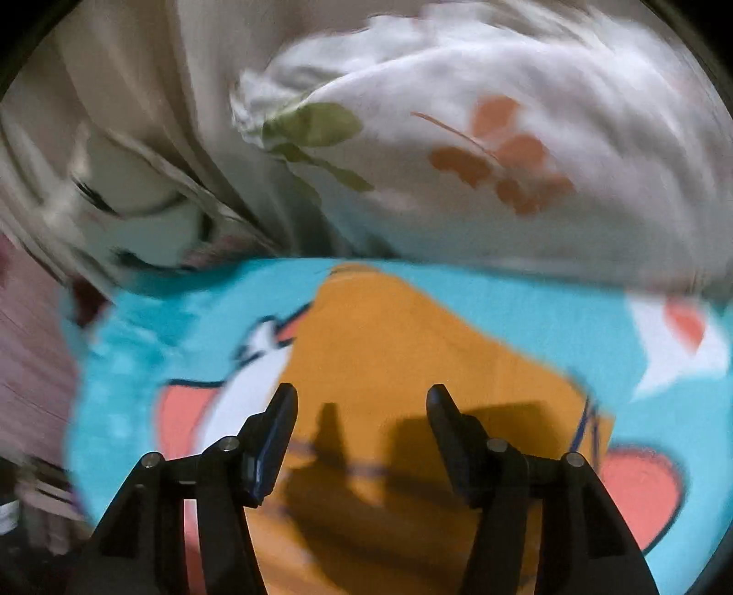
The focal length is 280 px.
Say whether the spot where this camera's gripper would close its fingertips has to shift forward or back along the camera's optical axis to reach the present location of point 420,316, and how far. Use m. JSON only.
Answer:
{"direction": "forward", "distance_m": 0.048}

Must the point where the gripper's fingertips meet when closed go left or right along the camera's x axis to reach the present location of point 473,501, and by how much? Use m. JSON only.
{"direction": "right", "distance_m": 0.030}

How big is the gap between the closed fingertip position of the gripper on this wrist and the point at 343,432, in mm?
32

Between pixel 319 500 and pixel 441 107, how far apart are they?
207 mm

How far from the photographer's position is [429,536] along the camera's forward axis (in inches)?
3.86

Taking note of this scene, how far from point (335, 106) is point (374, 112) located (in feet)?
0.075

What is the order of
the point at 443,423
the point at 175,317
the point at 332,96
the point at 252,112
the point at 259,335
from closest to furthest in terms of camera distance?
the point at 443,423
the point at 332,96
the point at 252,112
the point at 259,335
the point at 175,317

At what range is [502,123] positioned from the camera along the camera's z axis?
3.94 inches

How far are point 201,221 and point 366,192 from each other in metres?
0.212

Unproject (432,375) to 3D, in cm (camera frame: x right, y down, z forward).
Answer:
(4.1, 3.5, 15.6)

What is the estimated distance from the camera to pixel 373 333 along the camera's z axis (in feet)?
0.577

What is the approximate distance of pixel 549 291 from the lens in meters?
0.186

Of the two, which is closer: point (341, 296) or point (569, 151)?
point (569, 151)

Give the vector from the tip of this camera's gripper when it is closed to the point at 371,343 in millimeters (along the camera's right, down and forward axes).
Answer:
(5, -18, 44)

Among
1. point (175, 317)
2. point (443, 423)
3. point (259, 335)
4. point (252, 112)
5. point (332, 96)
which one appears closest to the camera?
point (443, 423)

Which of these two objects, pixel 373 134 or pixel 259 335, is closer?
pixel 373 134

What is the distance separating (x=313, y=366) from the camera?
0.173 metres

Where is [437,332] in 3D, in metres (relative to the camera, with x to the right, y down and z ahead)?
(0.047, 0.011, 0.172)

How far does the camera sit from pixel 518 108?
9.1cm

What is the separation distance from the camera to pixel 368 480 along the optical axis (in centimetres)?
12.1

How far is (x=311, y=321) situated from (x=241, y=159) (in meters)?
0.185

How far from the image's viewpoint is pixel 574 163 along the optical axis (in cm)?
9.6

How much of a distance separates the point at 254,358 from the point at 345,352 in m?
0.113

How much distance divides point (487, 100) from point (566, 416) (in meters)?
0.174

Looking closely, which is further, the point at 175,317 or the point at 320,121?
the point at 175,317

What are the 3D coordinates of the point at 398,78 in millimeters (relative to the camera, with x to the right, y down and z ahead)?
(18, -118, 103)

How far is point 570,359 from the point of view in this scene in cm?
15.7
